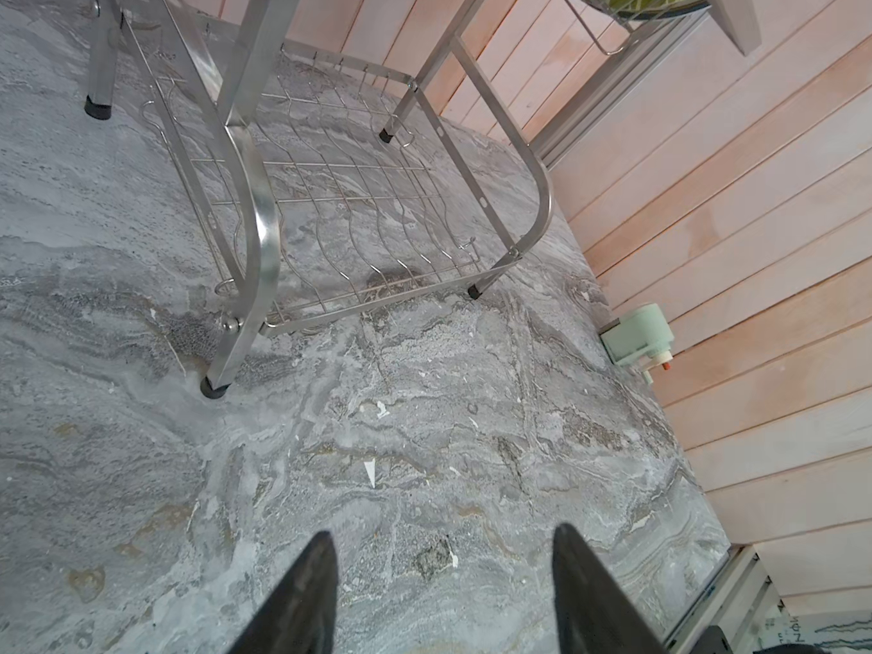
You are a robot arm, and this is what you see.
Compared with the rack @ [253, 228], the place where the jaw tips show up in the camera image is lower.
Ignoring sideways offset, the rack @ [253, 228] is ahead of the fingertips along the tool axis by 5.3 inches.
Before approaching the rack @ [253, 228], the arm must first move 3.4 inches left and 1.1 inches up.
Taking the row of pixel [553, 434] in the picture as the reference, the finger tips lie below it.
